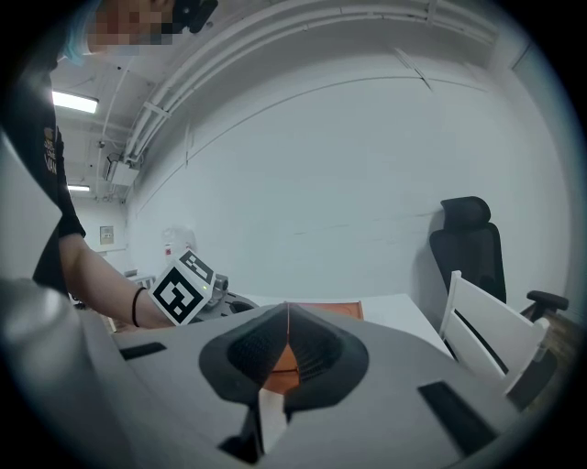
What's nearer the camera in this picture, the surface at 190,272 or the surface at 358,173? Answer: The surface at 190,272.
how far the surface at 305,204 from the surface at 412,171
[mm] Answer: 678 mm.
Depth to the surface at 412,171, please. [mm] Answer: 620 mm.
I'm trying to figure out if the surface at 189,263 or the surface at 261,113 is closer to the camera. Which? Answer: The surface at 189,263.
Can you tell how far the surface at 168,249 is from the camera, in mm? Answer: 1066 mm.
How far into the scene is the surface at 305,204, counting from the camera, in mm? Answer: 843 mm.
